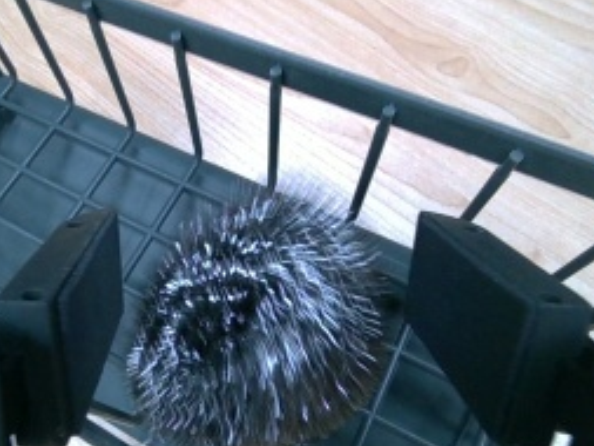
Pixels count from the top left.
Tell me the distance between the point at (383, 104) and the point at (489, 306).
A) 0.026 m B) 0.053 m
B) 0.053 m
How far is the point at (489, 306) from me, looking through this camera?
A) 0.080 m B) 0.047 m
A) 0.080 m
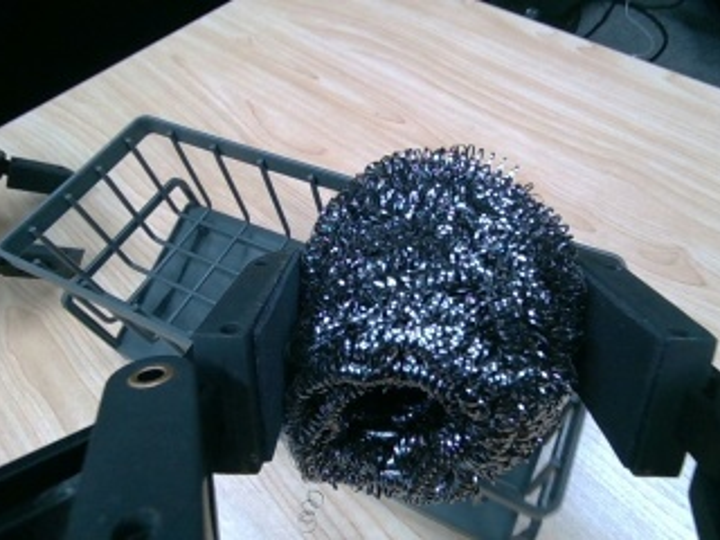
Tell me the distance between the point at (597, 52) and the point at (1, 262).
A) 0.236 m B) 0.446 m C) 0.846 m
B) 0.446 m
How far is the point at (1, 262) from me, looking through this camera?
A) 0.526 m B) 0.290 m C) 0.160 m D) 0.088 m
B) 0.290 m
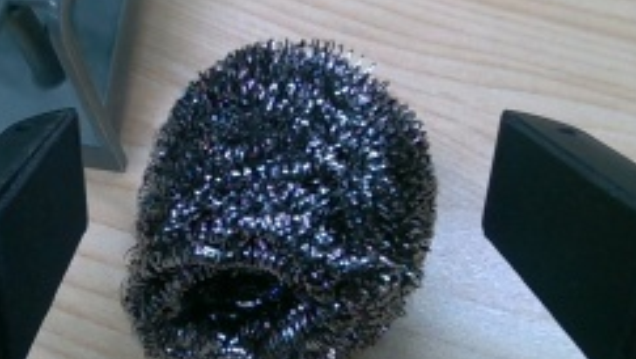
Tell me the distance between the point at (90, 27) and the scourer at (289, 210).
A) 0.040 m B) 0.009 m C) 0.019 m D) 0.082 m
D) 0.082 m
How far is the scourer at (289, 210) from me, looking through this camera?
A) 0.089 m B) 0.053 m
A) 0.089 m
